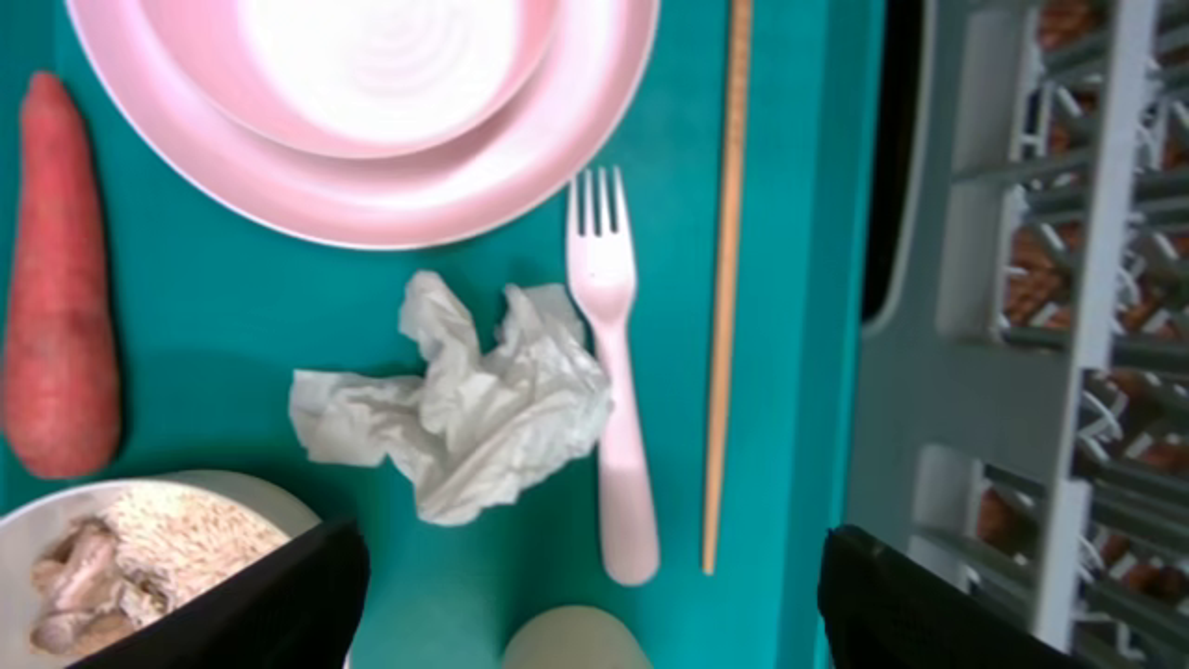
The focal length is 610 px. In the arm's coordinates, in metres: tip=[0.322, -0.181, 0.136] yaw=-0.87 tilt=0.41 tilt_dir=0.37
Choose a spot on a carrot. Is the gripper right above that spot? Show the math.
Carrot: pixel (60, 424)
Where the gripper would land: (549, 422)
Error right in the image ≈ -0.152 m
Error up in the image ≈ -0.002 m
Image right, in the arm's axes = (cos(yaw), sin(yaw)) = (cos(-0.87), sin(-0.87)) = (0.645, -0.764)
Image up, in the arm's axes = (-sin(yaw), cos(yaw)) = (0.764, 0.645)
Move = error right × image right + error up × image up = -0.152 × (0.645, -0.764) + (-0.002) × (0.764, 0.645) = (-0.100, 0.115) m
Target = tip + move = (0.322, -0.181) + (-0.100, 0.115) = (0.222, -0.066) m
Length of the move = √((-0.100)² + 0.115²) = 0.152 m
Lined up (within 0.02 m)? 0.152 ≥ 0.02, so no
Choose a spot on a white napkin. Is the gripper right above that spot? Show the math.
White napkin: pixel (480, 428)
Where the gripper would land: (549, 422)
Error right in the image ≈ -0.021 m
Error up in the image ≈ -0.002 m
Image right, in the arm's axes = (cos(yaw), sin(yaw)) = (cos(-0.87), sin(-0.87)) = (0.645, -0.764)
Image up, in the arm's axes = (-sin(yaw), cos(yaw)) = (0.764, 0.645)
Move = error right × image right + error up × image up = -0.021 × (0.645, -0.764) + (-0.002) × (0.764, 0.645) = (-0.015, 0.015) m
Target = tip + move = (0.322, -0.181) + (-0.015, 0.015) = (0.307, -0.166) m
Length of the move = √((-0.015)² + 0.015²) = 0.021 m
Lined up (within 0.02 m)? 0.021 ≥ 0.02, so no
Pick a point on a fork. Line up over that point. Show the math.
Fork: pixel (601, 257)
Where the gripper would land: (549, 422)
Error right in the image ≈ 0.021 m
Error up in the image ≈ 0.054 m
Image right, in the arm's axes = (cos(yaw), sin(yaw)) = (cos(-0.87), sin(-0.87)) = (0.645, -0.764)
Image up, in the arm's axes = (-sin(yaw), cos(yaw)) = (0.764, 0.645)
Move = error right × image right + error up × image up = 0.021 × (0.645, -0.764) + 0.054 × (0.764, 0.645) = (0.055, 0.019) m
Target = tip + move = (0.322, -0.181) + (0.055, 0.019) = (0.377, -0.162) m
Length of the move = √(0.055² + 0.019²) = 0.058 m
Lined up before the move (within 0.02 m)? 0.058 ≥ 0.02, so no
